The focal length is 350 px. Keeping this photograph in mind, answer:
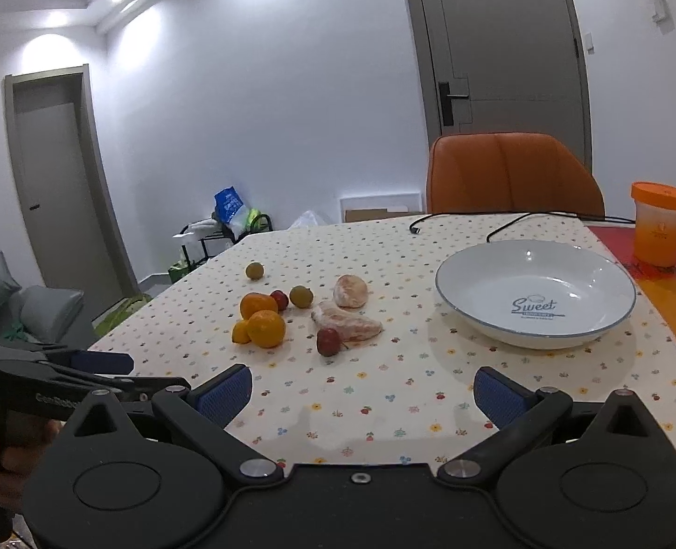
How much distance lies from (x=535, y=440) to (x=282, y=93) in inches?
82.16

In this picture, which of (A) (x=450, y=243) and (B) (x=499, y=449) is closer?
(B) (x=499, y=449)

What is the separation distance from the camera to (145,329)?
0.434 m

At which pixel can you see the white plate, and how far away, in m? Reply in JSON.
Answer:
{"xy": [536, 293], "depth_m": 0.335}

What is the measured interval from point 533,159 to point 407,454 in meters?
0.801

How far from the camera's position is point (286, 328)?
0.376m

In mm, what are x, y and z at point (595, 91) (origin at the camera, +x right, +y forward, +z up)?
(1233, 1183, 919)

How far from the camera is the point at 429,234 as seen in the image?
57.1 cm

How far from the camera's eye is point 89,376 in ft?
0.486

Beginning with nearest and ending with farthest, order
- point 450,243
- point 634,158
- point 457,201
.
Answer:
point 450,243 → point 457,201 → point 634,158

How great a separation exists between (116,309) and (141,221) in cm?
74.8

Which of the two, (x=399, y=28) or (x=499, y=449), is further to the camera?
(x=399, y=28)

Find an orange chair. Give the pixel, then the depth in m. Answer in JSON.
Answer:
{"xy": [512, 174], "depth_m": 0.757}

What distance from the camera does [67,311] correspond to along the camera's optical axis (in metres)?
1.239

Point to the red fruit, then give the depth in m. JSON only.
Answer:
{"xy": [328, 341], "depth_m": 0.311}

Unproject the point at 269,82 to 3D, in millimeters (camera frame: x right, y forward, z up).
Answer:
(-413, 1800, 1121)

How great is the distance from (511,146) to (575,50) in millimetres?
1220

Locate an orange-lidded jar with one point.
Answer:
[660,228]

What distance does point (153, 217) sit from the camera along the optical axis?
8.138 feet

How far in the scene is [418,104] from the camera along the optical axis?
1623mm

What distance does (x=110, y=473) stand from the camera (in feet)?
0.151
